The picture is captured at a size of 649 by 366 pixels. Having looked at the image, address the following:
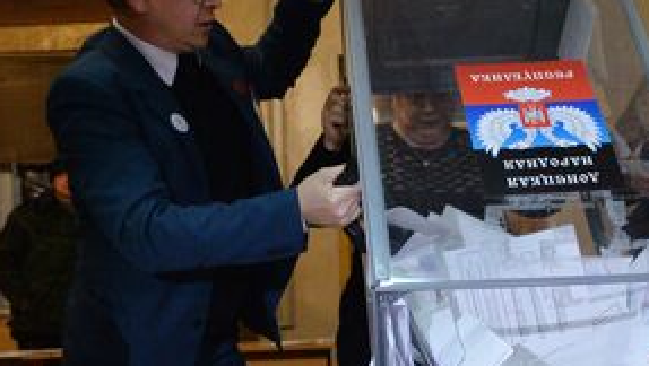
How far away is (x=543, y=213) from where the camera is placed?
0.98 m

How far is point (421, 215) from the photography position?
3.21ft

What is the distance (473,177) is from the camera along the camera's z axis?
101 centimetres

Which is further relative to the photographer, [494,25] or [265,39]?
[265,39]

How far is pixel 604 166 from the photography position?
1017 mm

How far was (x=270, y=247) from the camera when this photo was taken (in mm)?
1270

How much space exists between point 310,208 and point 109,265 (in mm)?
460

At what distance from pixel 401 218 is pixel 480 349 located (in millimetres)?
152

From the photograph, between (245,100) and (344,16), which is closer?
(344,16)

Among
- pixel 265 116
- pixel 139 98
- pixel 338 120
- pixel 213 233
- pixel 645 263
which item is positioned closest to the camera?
pixel 645 263

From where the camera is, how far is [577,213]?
979 millimetres

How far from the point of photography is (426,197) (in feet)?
3.28

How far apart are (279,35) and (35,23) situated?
504 cm

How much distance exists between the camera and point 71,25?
6617mm

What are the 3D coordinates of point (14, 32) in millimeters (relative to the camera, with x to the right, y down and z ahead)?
(-1872, -909, 6680)

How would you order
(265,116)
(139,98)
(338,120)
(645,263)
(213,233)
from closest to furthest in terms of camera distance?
(645,263) → (213,233) → (139,98) → (338,120) → (265,116)

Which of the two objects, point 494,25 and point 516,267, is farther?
point 494,25

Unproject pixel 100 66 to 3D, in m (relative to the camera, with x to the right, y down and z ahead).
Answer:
(-0.31, -0.16, 1.51)

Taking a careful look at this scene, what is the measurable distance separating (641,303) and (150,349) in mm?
774

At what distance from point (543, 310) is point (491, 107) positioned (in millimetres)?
235

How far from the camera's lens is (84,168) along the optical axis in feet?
4.72

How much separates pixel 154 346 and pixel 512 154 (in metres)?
0.69

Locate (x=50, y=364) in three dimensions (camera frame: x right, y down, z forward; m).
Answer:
(-1.05, 0.71, 4.13)
